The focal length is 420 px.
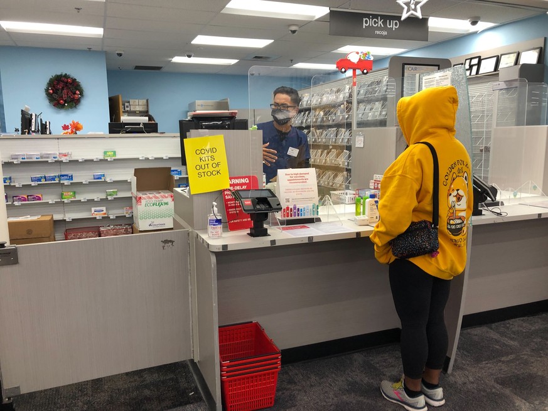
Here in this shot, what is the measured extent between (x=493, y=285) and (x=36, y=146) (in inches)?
195

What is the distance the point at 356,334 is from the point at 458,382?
63 cm

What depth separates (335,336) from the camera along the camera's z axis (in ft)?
8.60

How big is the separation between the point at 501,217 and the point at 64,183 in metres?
4.69

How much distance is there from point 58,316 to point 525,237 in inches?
120

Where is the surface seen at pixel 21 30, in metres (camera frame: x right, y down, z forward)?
(-3.93, -2.73, 6.55)

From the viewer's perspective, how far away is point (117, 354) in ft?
7.03

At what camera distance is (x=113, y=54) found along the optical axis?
27.6 feet

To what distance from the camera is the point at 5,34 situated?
678 centimetres

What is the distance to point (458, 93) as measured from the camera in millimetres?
2279

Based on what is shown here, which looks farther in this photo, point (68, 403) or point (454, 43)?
point (454, 43)

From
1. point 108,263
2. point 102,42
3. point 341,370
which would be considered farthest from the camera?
point 102,42

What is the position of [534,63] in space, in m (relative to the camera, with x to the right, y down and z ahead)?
(3.59, -1.96, 5.80)

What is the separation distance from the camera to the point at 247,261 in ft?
7.62

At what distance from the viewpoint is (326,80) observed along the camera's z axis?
110 inches

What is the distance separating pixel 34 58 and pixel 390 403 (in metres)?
8.44

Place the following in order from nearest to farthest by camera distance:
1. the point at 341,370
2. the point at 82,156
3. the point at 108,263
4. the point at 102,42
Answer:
the point at 108,263, the point at 341,370, the point at 82,156, the point at 102,42

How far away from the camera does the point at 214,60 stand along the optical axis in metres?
9.27

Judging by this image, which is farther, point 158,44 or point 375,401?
point 158,44

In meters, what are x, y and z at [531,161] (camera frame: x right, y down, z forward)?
(2.03, -0.35, 3.30)

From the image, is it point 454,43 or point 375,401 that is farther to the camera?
point 454,43

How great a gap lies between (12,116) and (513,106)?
26.7 ft

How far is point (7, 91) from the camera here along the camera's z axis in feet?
25.2
